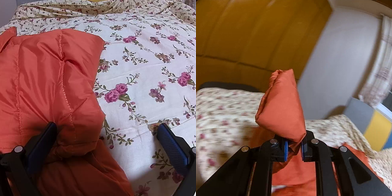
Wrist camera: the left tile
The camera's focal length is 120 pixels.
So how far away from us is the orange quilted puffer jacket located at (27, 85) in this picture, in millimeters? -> 112 mm
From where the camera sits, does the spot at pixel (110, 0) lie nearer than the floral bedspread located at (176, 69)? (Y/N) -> N
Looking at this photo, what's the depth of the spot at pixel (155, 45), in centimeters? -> 19 cm
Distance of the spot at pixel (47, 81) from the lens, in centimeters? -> 12 cm
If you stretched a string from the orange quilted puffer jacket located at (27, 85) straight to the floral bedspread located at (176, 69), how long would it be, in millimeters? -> 197 mm
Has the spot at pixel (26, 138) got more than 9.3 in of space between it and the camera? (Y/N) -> N
